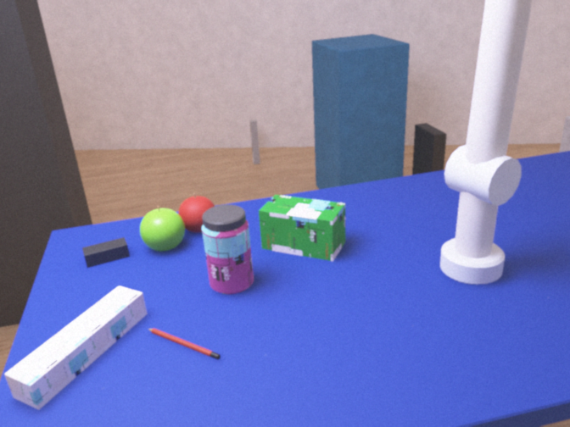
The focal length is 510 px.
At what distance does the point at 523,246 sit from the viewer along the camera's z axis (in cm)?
83.1

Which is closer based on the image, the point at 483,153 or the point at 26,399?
the point at 26,399

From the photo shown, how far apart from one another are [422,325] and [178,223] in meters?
0.422

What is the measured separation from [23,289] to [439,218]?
166.3 centimetres

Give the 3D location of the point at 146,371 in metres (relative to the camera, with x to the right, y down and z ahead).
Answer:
(-0.168, 0.192, 0.613)

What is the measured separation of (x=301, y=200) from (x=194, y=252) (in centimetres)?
20.2

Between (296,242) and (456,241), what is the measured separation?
242 mm

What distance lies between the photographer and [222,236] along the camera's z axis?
0.701 m

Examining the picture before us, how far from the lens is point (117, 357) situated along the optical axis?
0.637 metres

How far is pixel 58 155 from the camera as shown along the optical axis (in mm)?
1807

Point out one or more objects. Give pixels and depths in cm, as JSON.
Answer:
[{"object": "jar", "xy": [227, 248], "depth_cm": 70.9}, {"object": "pen", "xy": [186, 343], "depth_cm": 64.6}, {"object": "box", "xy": [106, 252], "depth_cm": 84.1}]

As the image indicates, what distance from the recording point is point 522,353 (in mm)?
614

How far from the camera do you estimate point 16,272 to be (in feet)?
6.248

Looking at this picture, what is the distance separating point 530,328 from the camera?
2.145 ft

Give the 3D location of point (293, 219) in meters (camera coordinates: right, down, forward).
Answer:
(0.012, 0.009, 0.812)

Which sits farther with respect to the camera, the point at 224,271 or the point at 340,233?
the point at 340,233

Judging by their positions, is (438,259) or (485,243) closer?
(485,243)

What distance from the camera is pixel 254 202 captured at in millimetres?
1033
